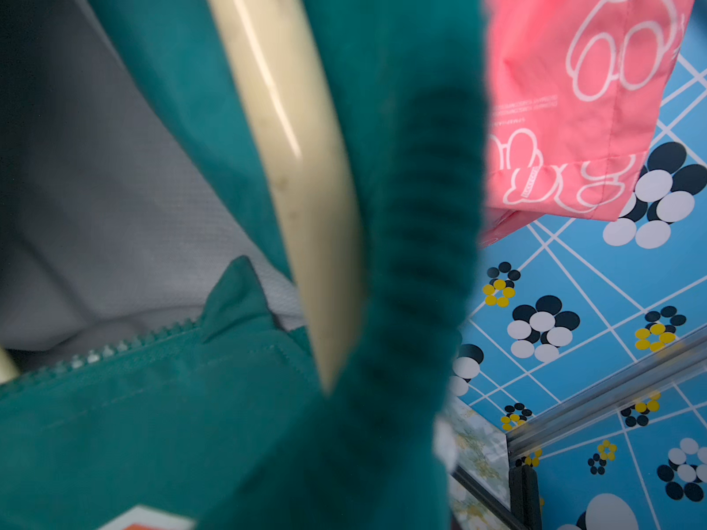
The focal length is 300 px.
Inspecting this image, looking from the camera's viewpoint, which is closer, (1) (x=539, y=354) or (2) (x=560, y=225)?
(2) (x=560, y=225)

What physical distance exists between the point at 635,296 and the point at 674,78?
0.954 feet

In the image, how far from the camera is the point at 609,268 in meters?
0.434

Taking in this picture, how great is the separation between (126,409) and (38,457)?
1.8cm

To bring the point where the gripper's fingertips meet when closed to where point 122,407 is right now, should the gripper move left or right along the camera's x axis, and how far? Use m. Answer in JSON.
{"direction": "left", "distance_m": 0.074}

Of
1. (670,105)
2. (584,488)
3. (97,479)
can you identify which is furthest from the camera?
(584,488)

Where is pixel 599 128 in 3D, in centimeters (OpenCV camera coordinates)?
(11.9, -6.1, 13.2)

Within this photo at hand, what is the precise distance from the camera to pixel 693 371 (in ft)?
1.400

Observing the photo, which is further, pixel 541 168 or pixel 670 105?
pixel 670 105

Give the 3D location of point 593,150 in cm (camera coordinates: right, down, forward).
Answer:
(11.9, -5.3, 13.7)

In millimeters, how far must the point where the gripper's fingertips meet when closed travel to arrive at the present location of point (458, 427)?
594

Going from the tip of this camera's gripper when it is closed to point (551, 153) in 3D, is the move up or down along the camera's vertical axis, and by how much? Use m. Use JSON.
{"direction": "up", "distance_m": 0.104}

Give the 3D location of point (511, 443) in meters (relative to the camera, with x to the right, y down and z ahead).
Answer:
(0.350, 0.366, 0.634)

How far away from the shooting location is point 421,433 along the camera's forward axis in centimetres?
6.1

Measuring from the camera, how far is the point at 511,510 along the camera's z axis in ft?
1.687

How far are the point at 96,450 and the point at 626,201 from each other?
0.226 m

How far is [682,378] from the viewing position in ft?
1.435

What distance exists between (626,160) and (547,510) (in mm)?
642

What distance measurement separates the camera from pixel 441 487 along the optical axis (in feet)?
0.213

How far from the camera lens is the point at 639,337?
0.464 metres

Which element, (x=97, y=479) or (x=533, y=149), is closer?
(x=97, y=479)

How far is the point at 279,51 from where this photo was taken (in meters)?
0.053

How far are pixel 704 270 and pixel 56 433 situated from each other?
669 mm

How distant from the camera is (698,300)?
1.353 ft

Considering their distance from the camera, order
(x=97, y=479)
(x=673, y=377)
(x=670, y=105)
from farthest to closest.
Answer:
(x=673, y=377)
(x=670, y=105)
(x=97, y=479)

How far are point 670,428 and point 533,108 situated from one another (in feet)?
1.882

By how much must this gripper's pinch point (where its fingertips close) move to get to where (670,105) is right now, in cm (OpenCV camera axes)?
(38.5, -23.6, 24.1)
